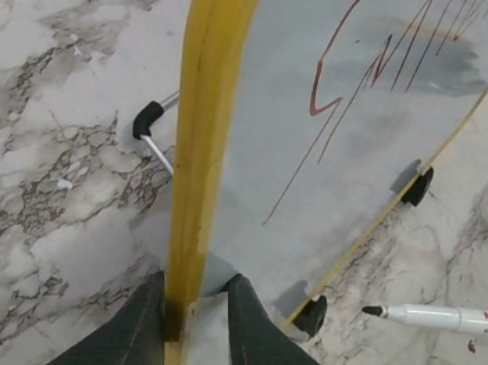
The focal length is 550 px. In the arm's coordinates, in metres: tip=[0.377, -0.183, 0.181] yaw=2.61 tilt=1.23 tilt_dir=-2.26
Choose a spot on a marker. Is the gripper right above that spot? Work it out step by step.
Marker: at (466, 321)
Where the gripper would land: (198, 289)
Gap right in the picture: about 0.105 m
Gap up in the picture: about -0.002 m
Picture right, in the arm's axes = (cos(yaw), sin(yaw)) = (cos(2.61), sin(2.61)) = (-0.862, 0.507)
Picture up, in the arm's axes = (-sin(yaw), cos(yaw)) = (-0.507, -0.862)
Move = gap right * picture right + gap up * picture up = 0.105 * (-0.862, 0.507) + (-0.002) * (-0.507, -0.862) = (-0.089, 0.055) m
Target = tip + move = (0.377, -0.183) + (-0.089, 0.055) = (0.288, -0.128) m
Distance to move = sqrt((-0.089)^2 + 0.055^2) = 0.105 m
Lined up (within 0.02 m)? 0.105 >= 0.02, so no
